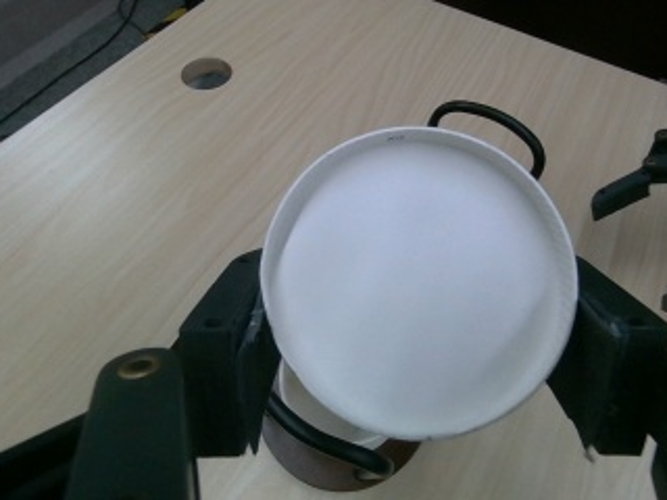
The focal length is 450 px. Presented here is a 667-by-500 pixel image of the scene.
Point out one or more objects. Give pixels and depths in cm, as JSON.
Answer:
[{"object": "white paper cup", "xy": [420, 286], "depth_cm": 7.9}]

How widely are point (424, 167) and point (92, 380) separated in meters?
0.29

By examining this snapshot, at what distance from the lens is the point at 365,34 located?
0.49 m

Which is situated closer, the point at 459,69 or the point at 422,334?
the point at 422,334

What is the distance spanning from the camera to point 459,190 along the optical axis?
8.1 centimetres

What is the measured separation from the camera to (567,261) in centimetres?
7.6

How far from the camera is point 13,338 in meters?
0.31

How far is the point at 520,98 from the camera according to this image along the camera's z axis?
438 mm

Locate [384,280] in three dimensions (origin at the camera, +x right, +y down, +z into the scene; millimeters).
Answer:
(9, 5, 80)

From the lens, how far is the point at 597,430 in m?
0.07

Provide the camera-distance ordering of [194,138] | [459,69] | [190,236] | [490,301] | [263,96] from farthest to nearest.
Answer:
[459,69] → [263,96] → [194,138] → [190,236] → [490,301]

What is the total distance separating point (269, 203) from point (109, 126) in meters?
0.17

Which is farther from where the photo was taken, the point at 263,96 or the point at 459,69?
the point at 459,69

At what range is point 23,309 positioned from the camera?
0.32 m

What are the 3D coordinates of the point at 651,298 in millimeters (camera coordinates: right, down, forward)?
(239, 37, 324)

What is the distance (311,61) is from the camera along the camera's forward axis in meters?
0.46

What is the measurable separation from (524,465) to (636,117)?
0.36m
